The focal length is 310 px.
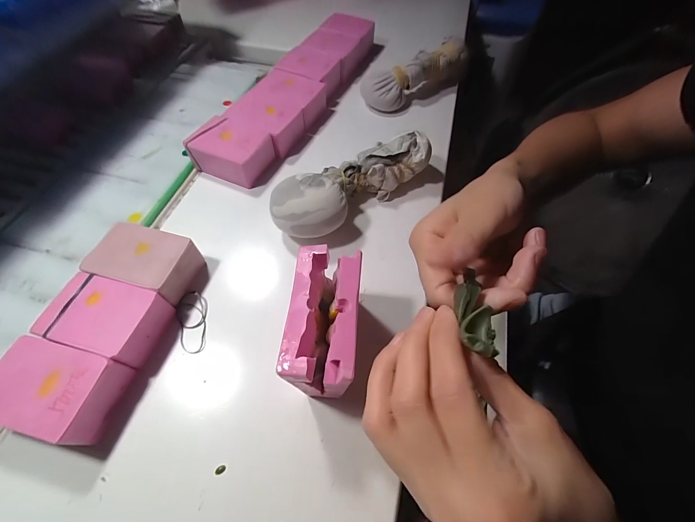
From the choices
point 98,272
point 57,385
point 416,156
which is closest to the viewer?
point 57,385

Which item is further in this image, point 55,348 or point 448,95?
point 448,95

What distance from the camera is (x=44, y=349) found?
20.1 centimetres

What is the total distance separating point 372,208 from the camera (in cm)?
31.2

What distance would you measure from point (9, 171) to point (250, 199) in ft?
0.872

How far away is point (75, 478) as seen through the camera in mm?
192

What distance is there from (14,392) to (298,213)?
21.0 cm

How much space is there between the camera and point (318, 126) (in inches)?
15.41

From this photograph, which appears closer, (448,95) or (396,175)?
(396,175)

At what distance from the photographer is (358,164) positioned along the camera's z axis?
29.6 centimetres

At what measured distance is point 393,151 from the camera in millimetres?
289

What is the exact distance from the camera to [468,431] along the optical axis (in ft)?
0.375

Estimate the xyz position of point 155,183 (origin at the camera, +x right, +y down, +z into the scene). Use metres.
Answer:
(-0.194, -0.078, 0.313)

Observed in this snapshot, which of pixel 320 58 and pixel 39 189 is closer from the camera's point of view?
pixel 39 189

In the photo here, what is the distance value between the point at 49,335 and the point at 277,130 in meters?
0.254

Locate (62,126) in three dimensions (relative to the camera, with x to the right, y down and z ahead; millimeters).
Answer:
(-331, -156, 362)

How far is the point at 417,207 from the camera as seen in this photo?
0.312m

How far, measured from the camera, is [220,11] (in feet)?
1.943

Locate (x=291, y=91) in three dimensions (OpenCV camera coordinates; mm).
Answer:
(-65, -197, 361)

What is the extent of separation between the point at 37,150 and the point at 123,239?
222mm

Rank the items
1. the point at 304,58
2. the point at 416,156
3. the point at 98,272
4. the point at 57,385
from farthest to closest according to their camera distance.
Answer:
the point at 304,58, the point at 416,156, the point at 98,272, the point at 57,385

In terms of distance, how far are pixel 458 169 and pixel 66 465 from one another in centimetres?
91.1

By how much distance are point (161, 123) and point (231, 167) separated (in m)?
0.136
